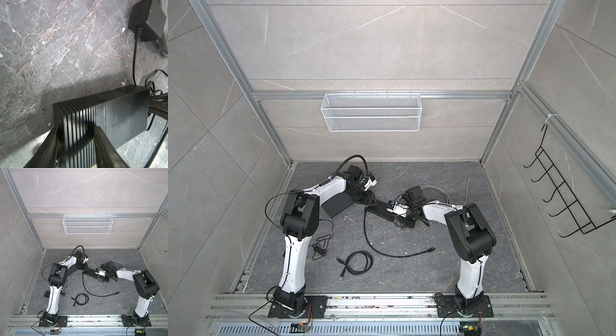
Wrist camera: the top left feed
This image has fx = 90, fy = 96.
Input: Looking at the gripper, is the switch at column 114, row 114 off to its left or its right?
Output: right
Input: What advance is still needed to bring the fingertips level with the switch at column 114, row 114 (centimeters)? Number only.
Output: 1.7
